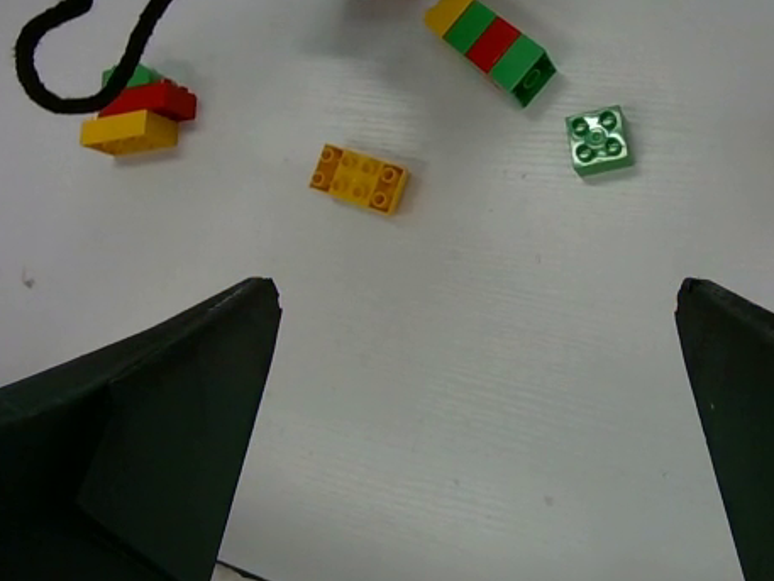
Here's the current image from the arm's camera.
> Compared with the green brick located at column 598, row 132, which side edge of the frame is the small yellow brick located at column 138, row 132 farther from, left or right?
Right
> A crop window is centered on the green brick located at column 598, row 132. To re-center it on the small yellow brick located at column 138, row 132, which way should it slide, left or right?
Left
